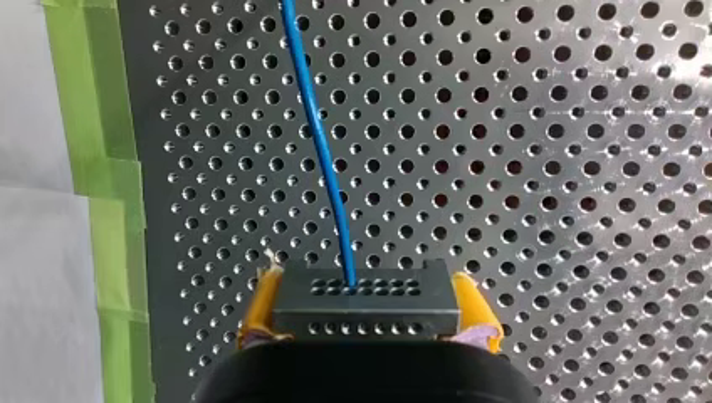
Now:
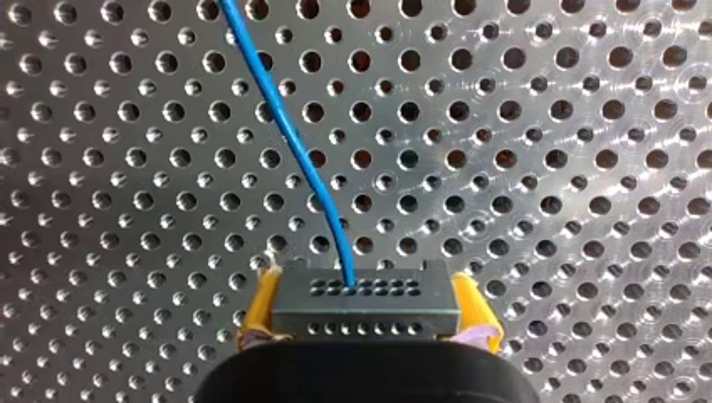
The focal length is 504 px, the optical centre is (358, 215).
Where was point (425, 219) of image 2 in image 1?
[556, 282]
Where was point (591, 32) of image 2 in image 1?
[690, 152]
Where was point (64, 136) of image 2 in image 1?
[290, 213]
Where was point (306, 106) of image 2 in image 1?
[470, 197]
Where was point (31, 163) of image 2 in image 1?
[264, 231]
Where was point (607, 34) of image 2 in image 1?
[701, 154]
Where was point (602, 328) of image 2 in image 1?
[696, 373]
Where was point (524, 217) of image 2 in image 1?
[636, 284]
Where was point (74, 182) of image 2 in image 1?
[293, 244]
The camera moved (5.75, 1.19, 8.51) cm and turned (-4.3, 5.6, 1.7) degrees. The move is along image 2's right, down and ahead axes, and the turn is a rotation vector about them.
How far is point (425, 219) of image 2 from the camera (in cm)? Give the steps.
Same point in image 1: (556, 282)
Lens distortion: small
With the camera's turn undone = (556, 282) rotated by (4.3, -5.6, -1.7) degrees = (501, 237)
Parallax in x = 501 - 425 = 76 px
Pixels from centre = 501 - 358 = 143 px
Depth = (focal length * move right - pixels from centre * move ahead) / parallax = (504 * 5.75 - 143 * 8.51) / 76 = (2898 - 1216.93) / 76 = 1681.07 / 76 = 22.1 cm
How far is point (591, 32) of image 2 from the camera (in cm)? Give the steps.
Same point in image 1: (690, 152)
Lens distortion: small
With the camera's turn undone = (690, 152) rotated by (4.3, -5.6, -1.7) degrees = (625, 109)
Parallax in y = 109 - 32 = 77 px
Pixels from centre = 109 - 215 = -106 px
Depth = (focal length * move down - pixels from centre * move ahead) / parallax = (504 * 1.19 - (-106) * 8.51) / 77 = (599.76 - (-902.06)) / 77 = 1501.82 / 77 = 19.5 cm
